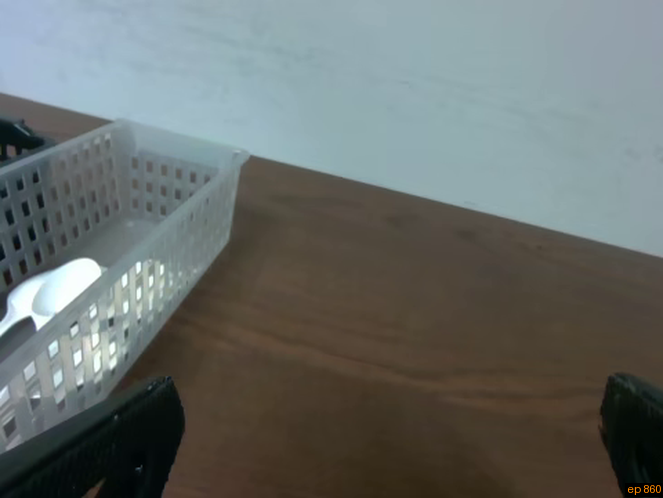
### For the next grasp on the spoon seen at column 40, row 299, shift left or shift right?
left

